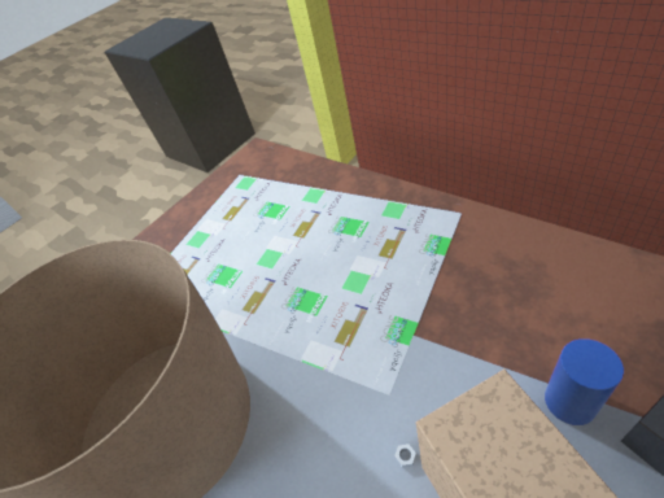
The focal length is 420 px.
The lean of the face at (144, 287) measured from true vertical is 4 degrees.
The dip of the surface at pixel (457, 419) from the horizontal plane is 0 degrees.
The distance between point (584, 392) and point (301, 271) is 26 cm.
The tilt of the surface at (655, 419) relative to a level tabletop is 0 degrees.
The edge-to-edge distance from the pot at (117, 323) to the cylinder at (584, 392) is 22 cm.
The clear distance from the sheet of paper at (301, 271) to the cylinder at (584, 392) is 10 cm.
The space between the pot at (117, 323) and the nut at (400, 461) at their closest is 12 cm.
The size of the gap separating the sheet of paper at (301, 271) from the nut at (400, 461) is 4 cm.
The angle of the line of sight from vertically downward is 43 degrees.
